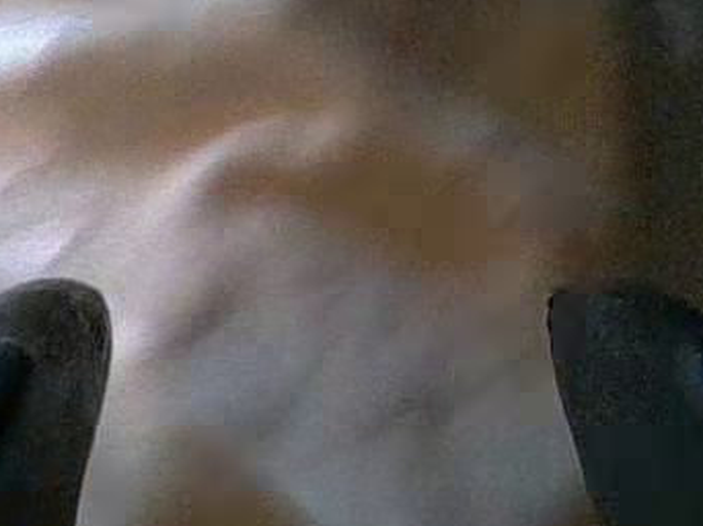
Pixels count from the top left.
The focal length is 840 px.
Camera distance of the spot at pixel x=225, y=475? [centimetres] 12.1 centimetres
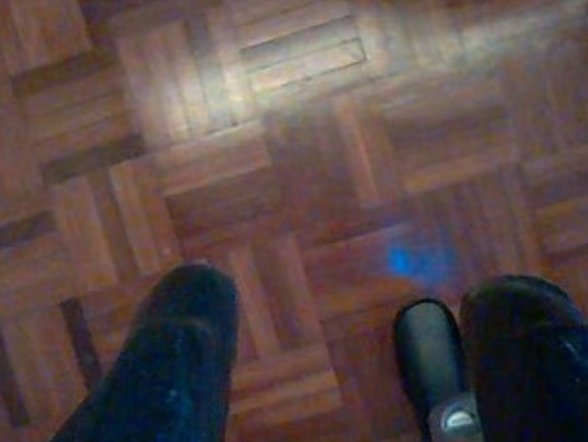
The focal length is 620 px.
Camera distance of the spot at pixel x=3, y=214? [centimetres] 69.9 centimetres
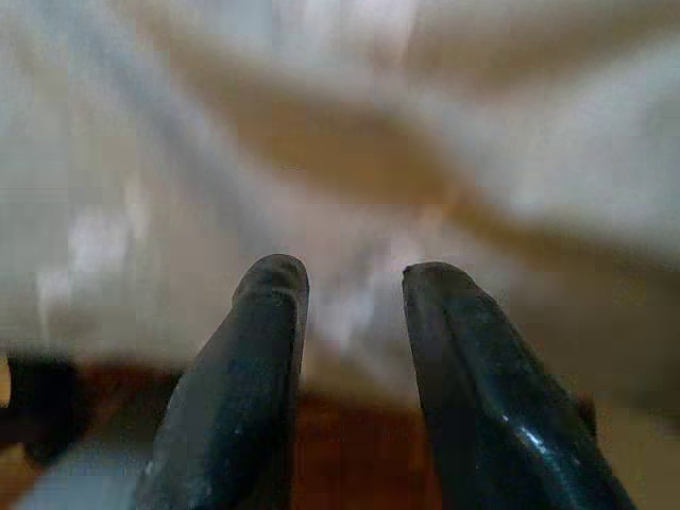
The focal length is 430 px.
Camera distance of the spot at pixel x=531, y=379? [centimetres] 5.9 centimetres
